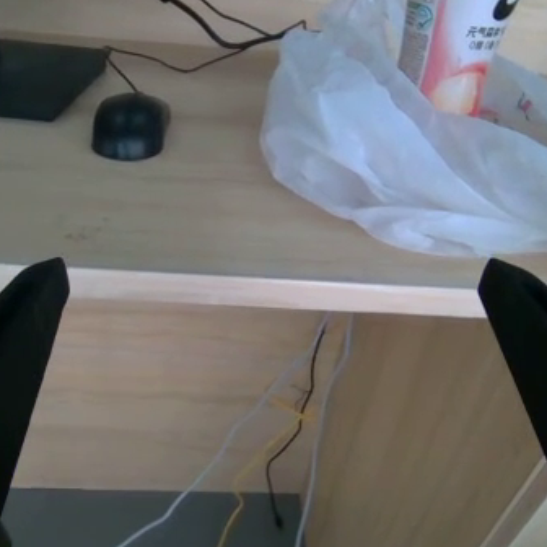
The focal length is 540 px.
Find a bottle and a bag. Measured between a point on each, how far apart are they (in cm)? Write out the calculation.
Bottle: at (455, 20), depth ≈ 29.7 cm
Bag: at (446, 183), depth ≈ 28.4 cm
Difference across the image ≈ 9.5 cm
Depth difference = 29.7 - 28.4 = 1.3 cm
Straight-line distance = √(difference across the image² + depth difference²) = √(9.5² + 1.3²) = 9.6 cm
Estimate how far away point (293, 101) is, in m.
0.33
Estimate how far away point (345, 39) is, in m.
0.37
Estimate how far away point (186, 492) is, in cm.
112.7
